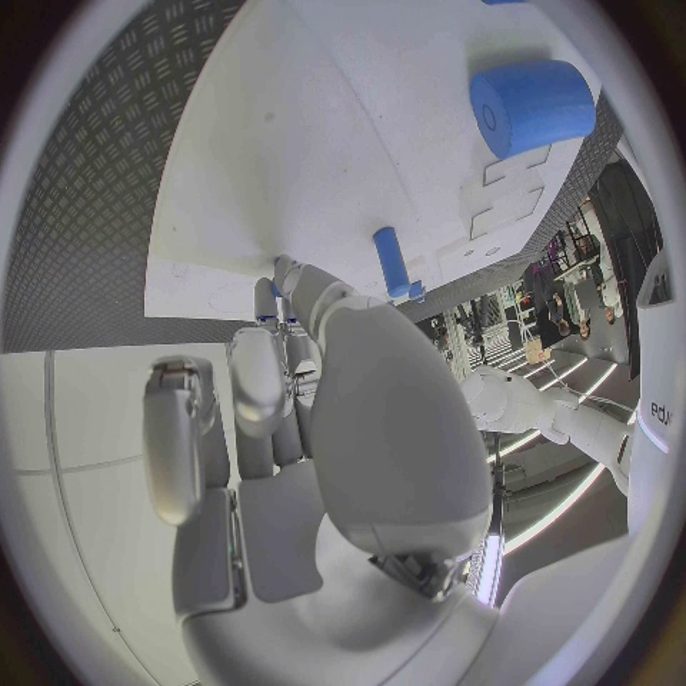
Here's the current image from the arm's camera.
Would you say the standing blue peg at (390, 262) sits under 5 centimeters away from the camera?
No

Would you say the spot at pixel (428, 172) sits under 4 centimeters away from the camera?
No

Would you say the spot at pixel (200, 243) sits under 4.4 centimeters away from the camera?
No

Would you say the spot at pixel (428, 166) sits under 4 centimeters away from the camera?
No

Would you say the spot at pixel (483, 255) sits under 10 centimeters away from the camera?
No

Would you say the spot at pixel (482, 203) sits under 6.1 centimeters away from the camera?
No

